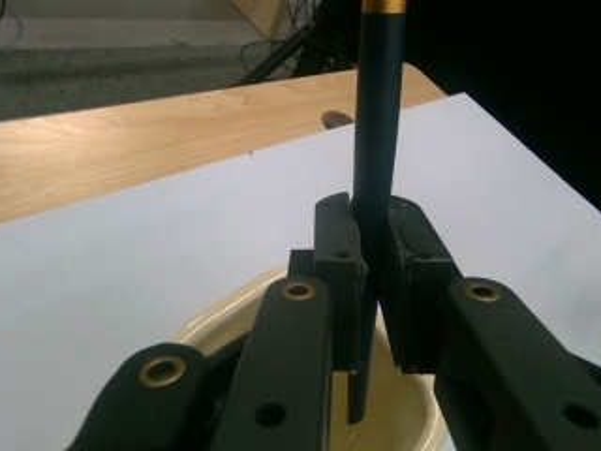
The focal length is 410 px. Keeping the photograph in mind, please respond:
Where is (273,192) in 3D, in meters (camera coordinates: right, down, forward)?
(-0.021, -0.026, 0.330)

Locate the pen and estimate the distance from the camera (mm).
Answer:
(376, 141), 86 mm

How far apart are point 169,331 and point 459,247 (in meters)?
0.26

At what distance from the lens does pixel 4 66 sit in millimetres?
1346

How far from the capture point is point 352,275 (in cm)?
7.8

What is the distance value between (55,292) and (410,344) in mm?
212

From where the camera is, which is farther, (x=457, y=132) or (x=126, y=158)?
(x=457, y=132)

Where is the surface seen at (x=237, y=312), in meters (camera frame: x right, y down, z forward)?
(-0.019, 0.027, 0.127)

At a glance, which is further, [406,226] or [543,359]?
[406,226]

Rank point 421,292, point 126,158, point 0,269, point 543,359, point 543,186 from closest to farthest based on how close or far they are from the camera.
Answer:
point 543,359 < point 421,292 < point 0,269 < point 126,158 < point 543,186

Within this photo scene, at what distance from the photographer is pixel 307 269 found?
0.286 ft

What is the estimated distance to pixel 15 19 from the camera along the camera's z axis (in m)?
1.50

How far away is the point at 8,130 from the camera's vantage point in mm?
304

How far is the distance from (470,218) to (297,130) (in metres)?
0.20

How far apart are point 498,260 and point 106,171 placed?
0.35 metres

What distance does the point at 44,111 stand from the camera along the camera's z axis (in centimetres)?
129.1

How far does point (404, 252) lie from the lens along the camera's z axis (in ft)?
0.27

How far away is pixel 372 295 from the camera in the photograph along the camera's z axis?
97 millimetres
